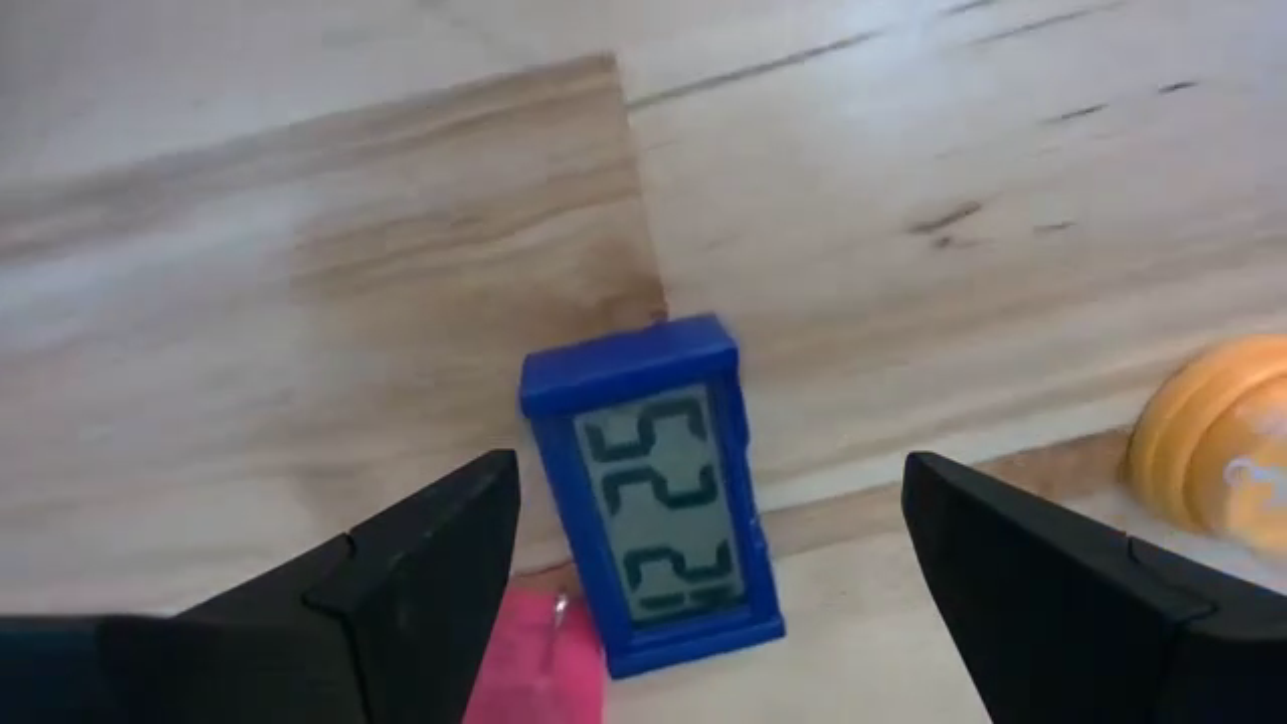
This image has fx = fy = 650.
### Rotate the picture 90 degrees clockwise. Does the dark blue clock end up below or above the orange hourglass?
Above.

### Suppose the orange hourglass was accidentally set down in the dark blue clock's spot. To return it, should it go left or right in this view?
Right.

